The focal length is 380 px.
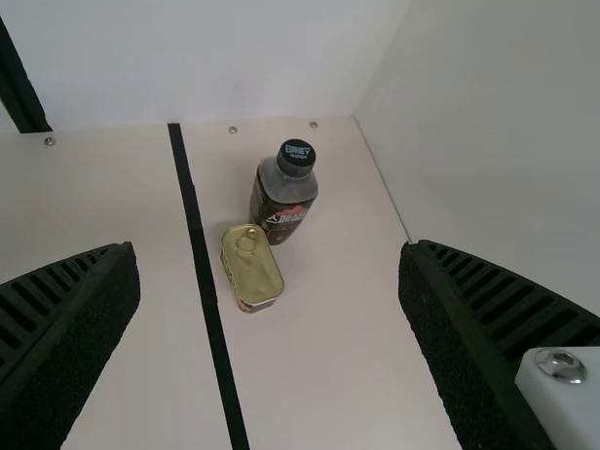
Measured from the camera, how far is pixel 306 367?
0.462 meters

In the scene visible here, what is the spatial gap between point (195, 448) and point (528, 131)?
1.554 ft

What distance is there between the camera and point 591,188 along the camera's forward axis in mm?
341

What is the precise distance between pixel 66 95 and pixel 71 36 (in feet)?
0.300

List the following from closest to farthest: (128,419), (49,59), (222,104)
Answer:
(128,419), (49,59), (222,104)

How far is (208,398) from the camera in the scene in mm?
419

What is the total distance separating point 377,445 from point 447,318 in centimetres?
43.2

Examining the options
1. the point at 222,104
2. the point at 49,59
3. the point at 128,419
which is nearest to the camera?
the point at 128,419

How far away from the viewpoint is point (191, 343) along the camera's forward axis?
443 millimetres

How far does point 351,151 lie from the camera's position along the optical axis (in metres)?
0.656

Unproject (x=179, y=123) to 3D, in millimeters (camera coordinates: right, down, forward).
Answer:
(-187, -159, 594)

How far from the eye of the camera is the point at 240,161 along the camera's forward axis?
1.928ft

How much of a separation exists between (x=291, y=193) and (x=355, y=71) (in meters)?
0.292

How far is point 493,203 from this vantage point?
44.3cm

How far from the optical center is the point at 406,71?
1.790ft

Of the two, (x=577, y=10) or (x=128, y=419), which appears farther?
(x=128, y=419)

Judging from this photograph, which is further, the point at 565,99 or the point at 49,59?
the point at 49,59

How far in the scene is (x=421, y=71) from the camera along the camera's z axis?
1.701 feet

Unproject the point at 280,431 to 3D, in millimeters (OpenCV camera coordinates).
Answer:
(-22, 230, 421)

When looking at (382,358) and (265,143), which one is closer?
(382,358)

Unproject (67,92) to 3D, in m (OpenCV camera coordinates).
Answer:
(-0.300, -0.172, 0.487)

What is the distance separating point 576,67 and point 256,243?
0.365m

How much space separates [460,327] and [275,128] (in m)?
0.593
